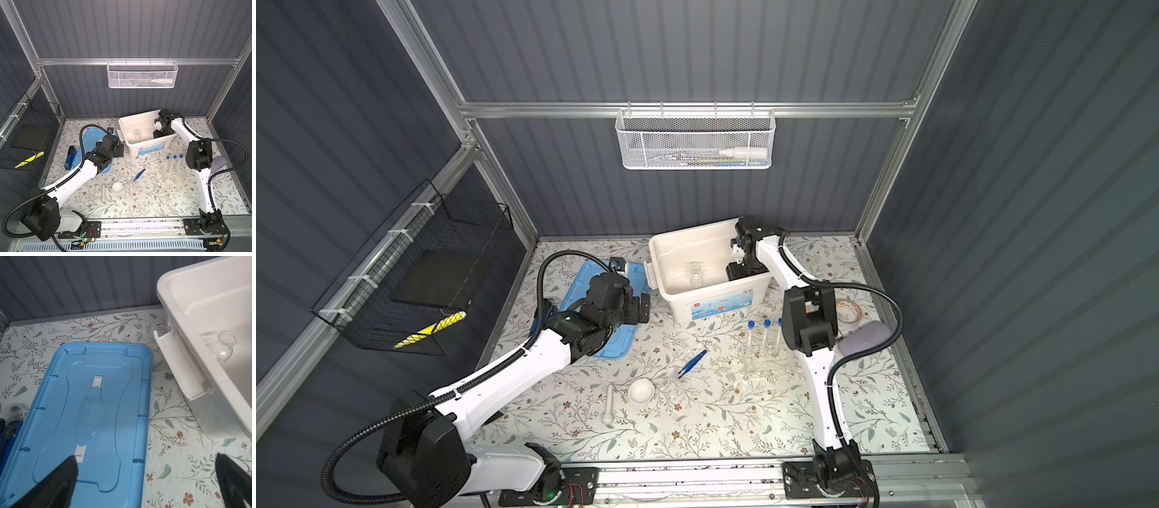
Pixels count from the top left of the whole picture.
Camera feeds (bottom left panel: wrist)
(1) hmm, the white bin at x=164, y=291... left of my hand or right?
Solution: right
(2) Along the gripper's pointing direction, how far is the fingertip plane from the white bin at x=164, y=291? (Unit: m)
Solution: 0.152
